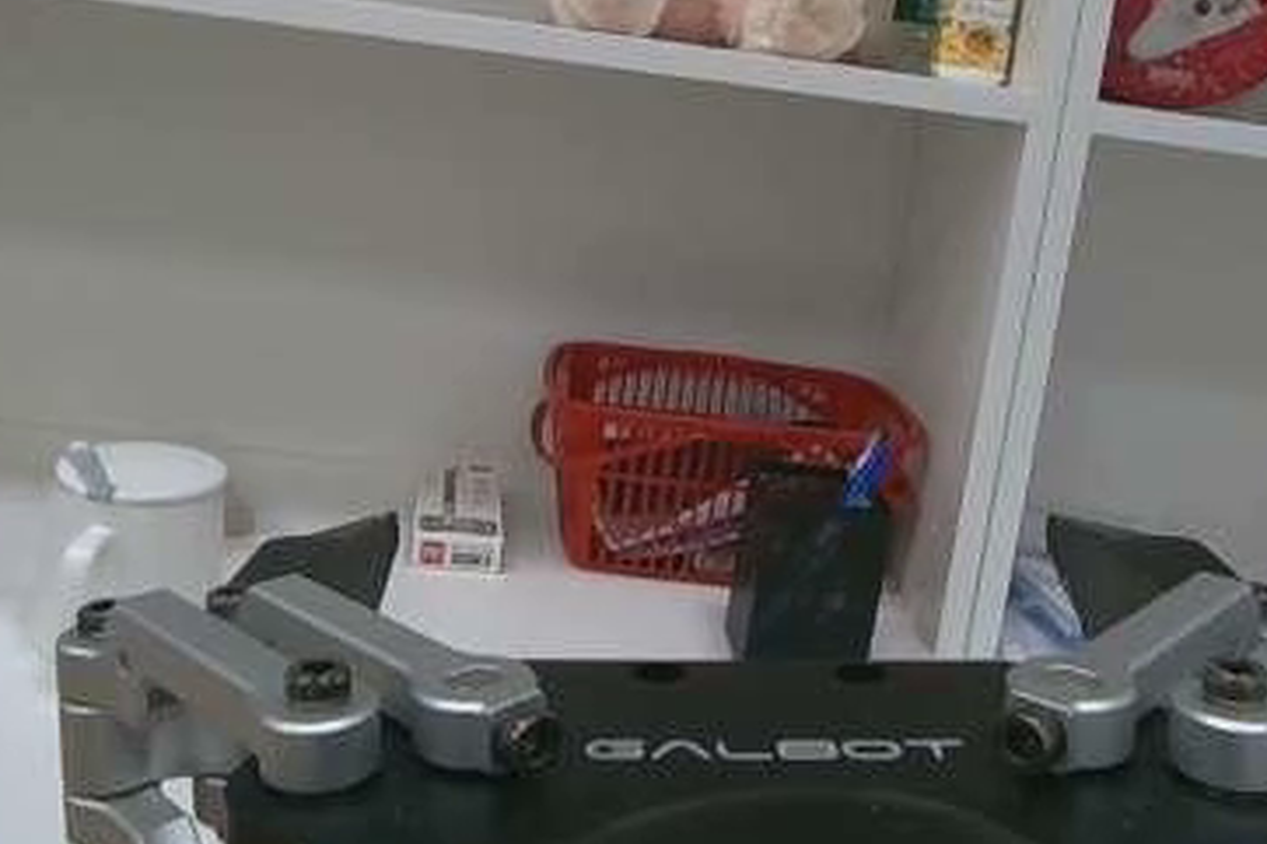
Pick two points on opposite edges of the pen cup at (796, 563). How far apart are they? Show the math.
Real span ≈ 8.4 cm
Opposite edges: (735, 553), (883, 577)
Span in the image = √((883 - 735)² + (577 - 553)²) = 150 px
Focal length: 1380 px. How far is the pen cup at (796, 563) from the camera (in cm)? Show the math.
Depth = focal length · real span / span in the image = 1380 · 8.4 / 150 = 77.3 cm
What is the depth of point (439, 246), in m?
1.02
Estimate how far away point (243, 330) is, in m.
1.02
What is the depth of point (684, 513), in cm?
88.1
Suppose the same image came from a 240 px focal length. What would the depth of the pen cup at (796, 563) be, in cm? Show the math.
Depth = focal length · real span / span in the image = 240 · 8.4 / 150 = 13.4 cm
